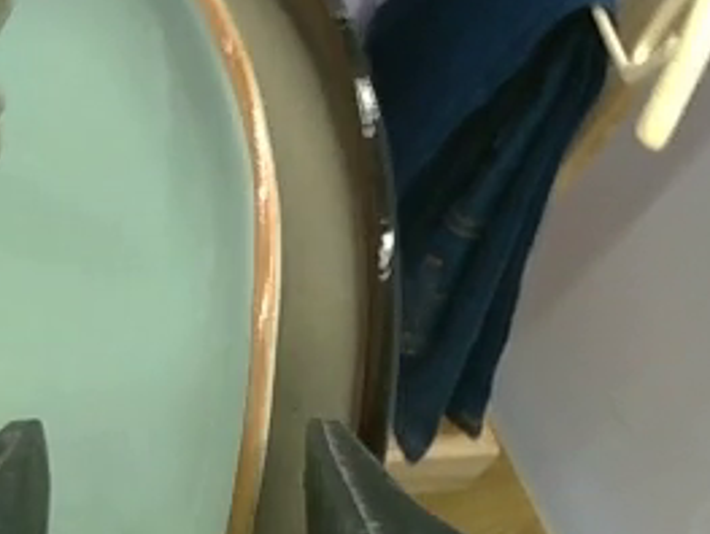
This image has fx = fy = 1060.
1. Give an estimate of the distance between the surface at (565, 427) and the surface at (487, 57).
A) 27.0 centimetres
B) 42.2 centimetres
B
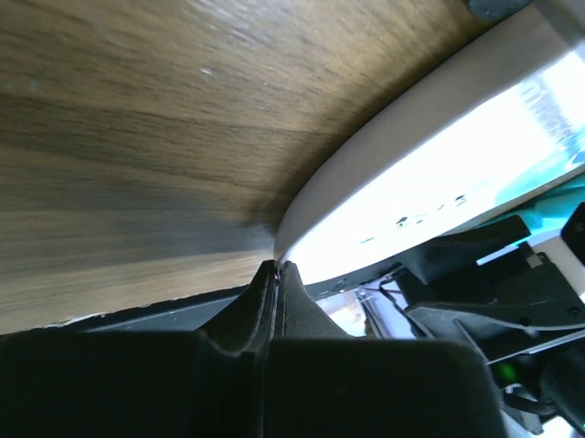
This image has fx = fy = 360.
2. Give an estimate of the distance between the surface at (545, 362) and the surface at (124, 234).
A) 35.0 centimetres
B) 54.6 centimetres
A
